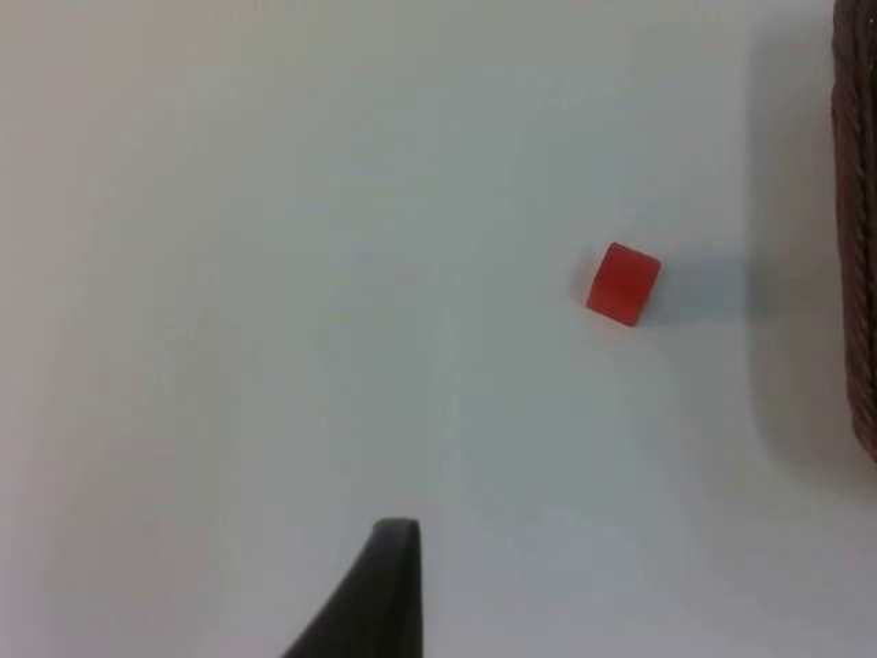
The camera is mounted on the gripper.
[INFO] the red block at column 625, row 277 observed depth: 426mm
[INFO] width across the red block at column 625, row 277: 27mm
